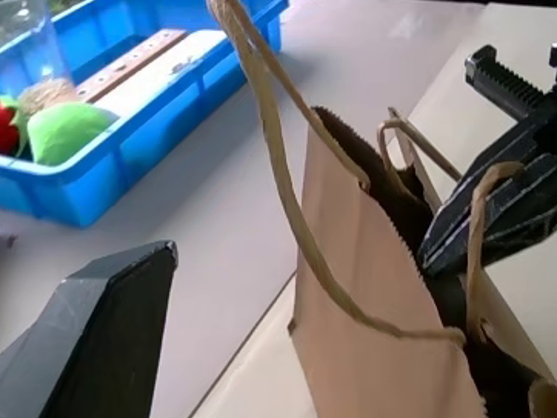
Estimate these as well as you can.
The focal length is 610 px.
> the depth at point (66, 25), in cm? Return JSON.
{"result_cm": 65.9}
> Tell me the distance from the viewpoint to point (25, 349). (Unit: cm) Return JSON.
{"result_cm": 6.9}
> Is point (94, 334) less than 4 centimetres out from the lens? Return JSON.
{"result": false}
